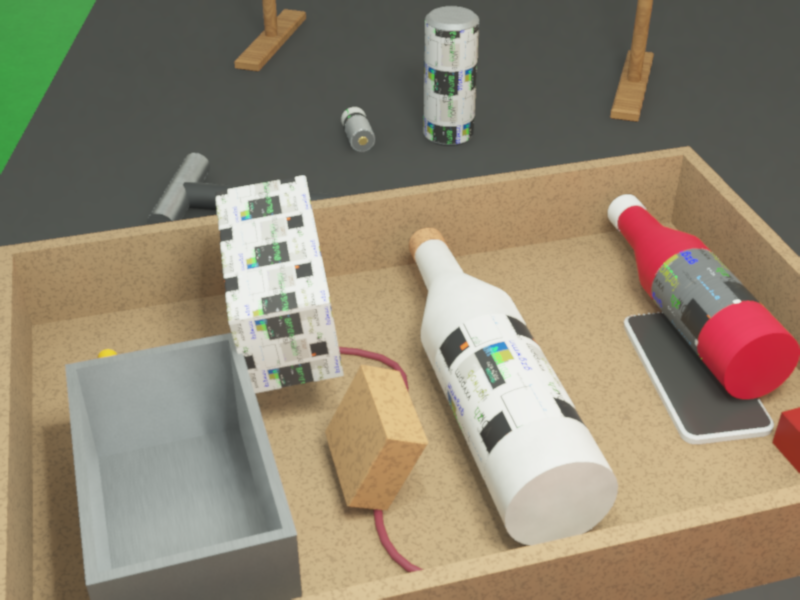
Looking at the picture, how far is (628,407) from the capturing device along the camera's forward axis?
2.600 ft

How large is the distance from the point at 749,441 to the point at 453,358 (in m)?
0.224

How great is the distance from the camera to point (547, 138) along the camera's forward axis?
1123mm

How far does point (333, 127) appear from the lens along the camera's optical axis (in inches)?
44.95

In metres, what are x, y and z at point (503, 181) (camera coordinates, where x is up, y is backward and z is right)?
(0.102, -0.911, 0.089)

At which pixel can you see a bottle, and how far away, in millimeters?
(510, 404), 689 millimeters

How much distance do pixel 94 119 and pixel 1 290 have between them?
1.364 ft

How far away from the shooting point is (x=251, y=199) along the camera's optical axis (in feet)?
2.517

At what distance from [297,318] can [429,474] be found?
5.78 inches

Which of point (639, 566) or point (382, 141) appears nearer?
point (639, 566)

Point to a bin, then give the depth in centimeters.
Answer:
(178, 478), 73.2 centimeters

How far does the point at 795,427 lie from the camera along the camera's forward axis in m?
0.731

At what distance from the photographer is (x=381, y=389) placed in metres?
0.702

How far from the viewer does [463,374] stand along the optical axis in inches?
28.74

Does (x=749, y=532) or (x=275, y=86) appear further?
(x=275, y=86)

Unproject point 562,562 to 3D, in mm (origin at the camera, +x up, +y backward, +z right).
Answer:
(-148, -596, 91)

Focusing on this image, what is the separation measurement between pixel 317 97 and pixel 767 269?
561 millimetres

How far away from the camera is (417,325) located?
2.852 feet

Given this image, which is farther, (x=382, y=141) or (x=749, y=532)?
(x=382, y=141)
